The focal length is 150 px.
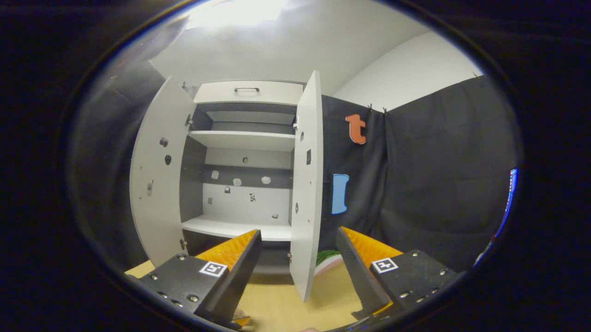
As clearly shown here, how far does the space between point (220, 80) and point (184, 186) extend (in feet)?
1.962

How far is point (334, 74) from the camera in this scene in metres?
1.880

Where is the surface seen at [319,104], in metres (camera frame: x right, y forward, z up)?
(0.058, 0.331, 0.184)

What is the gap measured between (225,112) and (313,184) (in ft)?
2.070

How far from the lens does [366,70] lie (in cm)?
150.3

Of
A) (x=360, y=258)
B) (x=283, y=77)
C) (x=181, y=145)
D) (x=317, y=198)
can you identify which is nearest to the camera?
(x=360, y=258)

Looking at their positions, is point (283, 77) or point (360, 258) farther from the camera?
point (283, 77)

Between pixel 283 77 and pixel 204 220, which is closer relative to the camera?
pixel 204 220

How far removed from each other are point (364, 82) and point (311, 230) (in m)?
2.159

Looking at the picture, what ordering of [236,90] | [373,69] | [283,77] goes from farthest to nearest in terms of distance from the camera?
[283,77]
[373,69]
[236,90]

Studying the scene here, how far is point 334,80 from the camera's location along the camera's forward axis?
6.682 feet

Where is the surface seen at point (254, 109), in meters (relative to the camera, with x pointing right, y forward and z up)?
(-0.199, 0.627, 0.323)

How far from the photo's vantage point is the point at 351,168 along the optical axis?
3.385ft

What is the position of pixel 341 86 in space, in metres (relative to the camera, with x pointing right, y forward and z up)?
(0.809, 2.144, 1.673)

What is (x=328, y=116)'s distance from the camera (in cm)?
103.3

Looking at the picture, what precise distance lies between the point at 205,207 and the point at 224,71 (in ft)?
7.650

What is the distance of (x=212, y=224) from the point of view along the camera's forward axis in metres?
0.579

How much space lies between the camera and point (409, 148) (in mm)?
902

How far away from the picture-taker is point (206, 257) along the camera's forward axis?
79 mm

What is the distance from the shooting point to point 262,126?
2.725 feet

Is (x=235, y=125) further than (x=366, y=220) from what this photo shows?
No

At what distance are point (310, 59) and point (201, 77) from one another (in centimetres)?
181.6

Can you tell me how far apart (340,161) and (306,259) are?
0.835 m
